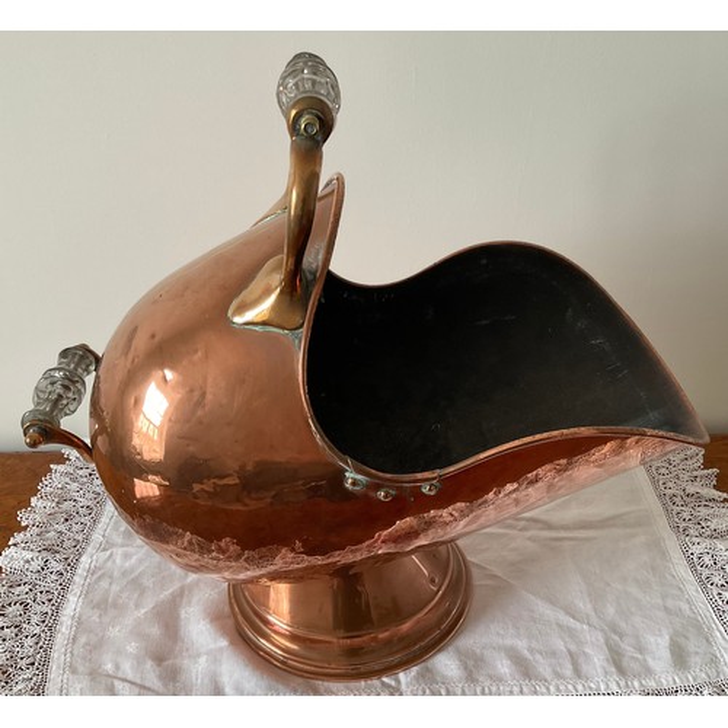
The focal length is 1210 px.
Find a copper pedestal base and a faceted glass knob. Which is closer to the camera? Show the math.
Copper pedestal base: pixel (357, 613), depth ≈ 86.6 cm
Faceted glass knob: pixel (307, 82), depth ≈ 72.0 cm
Compare the depths: 72.0 < 86.6
Answer: faceted glass knob
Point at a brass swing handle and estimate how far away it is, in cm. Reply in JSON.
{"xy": [299, 195], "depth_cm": 71.8}
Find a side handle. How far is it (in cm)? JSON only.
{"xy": [60, 399], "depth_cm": 80.9}
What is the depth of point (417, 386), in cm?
97.6
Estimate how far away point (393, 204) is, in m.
1.028
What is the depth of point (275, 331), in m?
0.738
